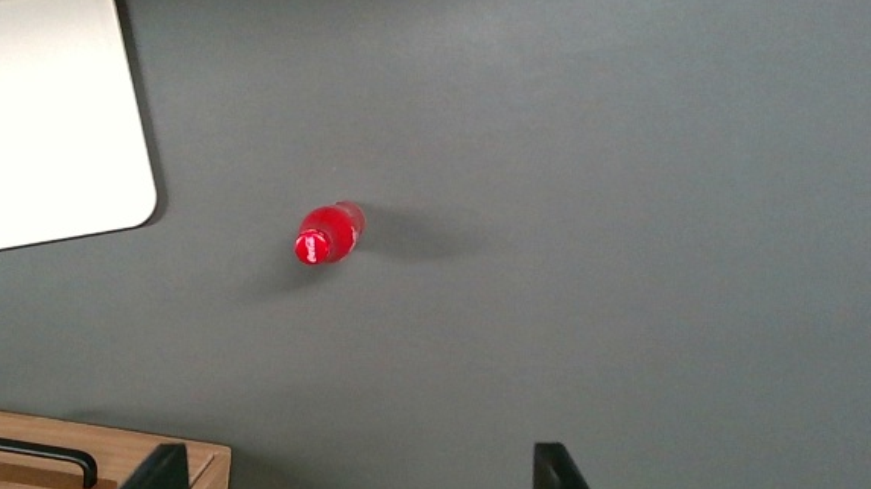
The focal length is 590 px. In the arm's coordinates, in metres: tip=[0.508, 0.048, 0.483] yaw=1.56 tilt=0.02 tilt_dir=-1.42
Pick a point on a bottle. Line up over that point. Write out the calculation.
Bottle: pixel (332, 228)
Spot straight below the gripper: (394, 243)
Offset right in the image ≈ -0.050 m
Offset up in the image ≈ 0.028 m
Image right, in the arm's axes = (cos(yaw), sin(yaw)) = (cos(1.56), sin(1.56)) = (0.011, 1.000)
Image up, in the arm's axes = (-sin(yaw), cos(yaw)) = (-1.000, 0.011)
Move = offset right × image right + offset up × image up = -0.050 × (0.011, 1.000) + 0.028 × (-1.000, 0.011) = (-0.029, -0.050) m
New position = tip + move = (0.508, 0.048) + (-0.029, -0.050) = (0.479, -0.002) m
Distance to move = √((-0.029)² + (-0.050)²) = 0.058 m
Already lined up (within 0.02 m)? 0.058 ≥ 0.02, so no
